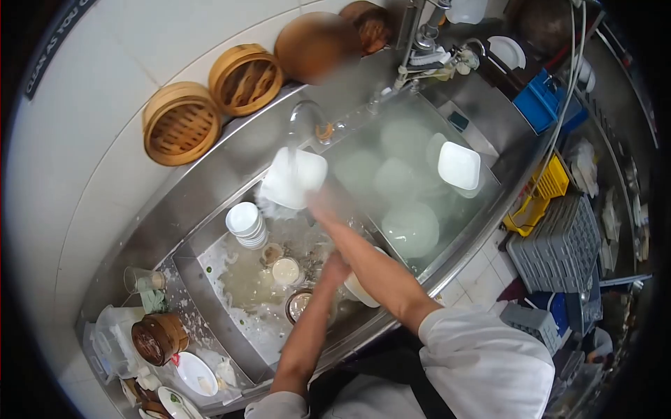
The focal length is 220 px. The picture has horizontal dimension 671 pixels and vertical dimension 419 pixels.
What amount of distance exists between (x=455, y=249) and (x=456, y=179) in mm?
217

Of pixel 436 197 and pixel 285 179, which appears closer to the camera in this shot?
pixel 285 179

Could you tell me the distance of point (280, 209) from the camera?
0.49 m

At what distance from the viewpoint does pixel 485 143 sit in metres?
0.92

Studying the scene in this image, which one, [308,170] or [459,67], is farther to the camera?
[459,67]

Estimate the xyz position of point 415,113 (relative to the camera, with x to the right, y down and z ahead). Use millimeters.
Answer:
(273, -311, 669)

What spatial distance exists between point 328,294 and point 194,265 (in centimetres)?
58.0

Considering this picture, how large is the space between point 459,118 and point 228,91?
1.08 metres

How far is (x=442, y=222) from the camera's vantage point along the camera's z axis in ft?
2.09

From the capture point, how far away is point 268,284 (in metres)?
0.67

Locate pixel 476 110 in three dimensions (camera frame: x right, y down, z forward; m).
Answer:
(0.727, -0.486, 0.879)

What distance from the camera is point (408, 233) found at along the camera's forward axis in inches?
23.31

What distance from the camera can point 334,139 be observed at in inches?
24.91

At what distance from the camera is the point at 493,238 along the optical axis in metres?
1.31

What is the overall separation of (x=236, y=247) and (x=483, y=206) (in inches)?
33.69

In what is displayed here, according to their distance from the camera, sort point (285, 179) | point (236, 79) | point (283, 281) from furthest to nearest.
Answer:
point (283, 281) > point (285, 179) > point (236, 79)

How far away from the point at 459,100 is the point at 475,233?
0.79 meters

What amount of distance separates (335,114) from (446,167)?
380 mm

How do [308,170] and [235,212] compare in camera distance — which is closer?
[308,170]

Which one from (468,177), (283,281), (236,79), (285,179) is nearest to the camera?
(236,79)

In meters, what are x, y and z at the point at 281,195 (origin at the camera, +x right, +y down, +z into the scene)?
(-0.137, -0.018, 0.516)

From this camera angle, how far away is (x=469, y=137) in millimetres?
918

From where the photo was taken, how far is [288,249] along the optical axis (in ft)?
2.33
